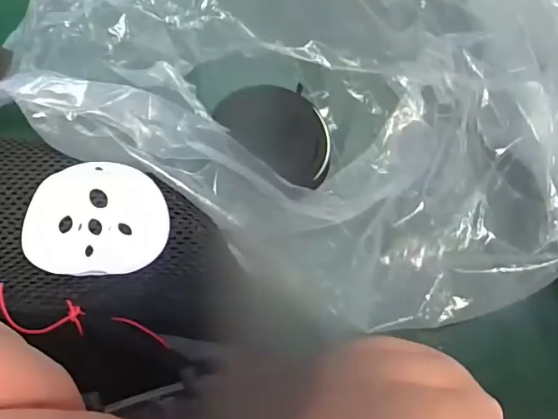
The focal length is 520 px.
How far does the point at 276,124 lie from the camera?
28.1 cm

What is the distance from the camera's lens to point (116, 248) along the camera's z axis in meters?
0.212

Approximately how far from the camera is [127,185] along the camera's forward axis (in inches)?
8.83

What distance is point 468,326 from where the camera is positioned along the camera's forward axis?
1.036ft

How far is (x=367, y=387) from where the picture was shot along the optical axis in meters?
0.125

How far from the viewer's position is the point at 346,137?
32.6 cm

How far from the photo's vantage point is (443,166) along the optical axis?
1.005 feet
